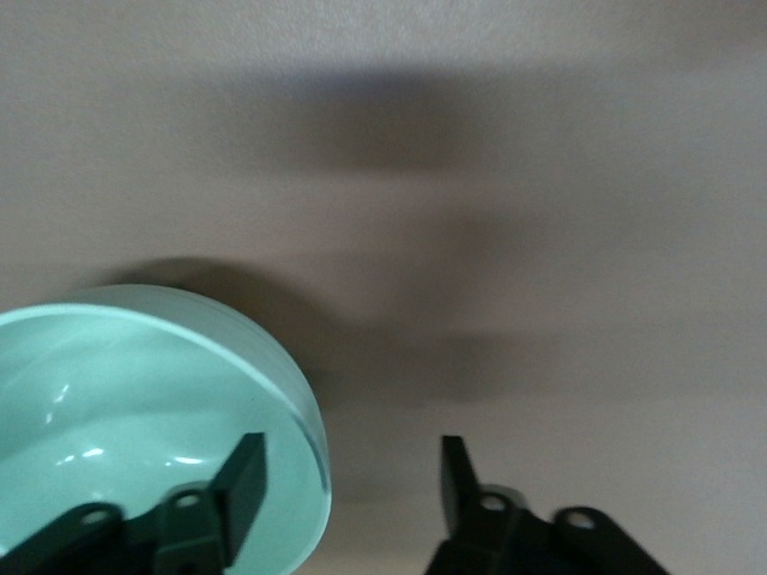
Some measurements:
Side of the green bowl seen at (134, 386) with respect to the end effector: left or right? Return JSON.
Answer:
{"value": "left"}
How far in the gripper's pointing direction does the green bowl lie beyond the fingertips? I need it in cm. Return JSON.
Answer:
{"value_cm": 2.5}
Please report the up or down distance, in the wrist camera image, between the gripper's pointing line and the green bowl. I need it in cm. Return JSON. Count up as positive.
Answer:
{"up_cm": 1.8}
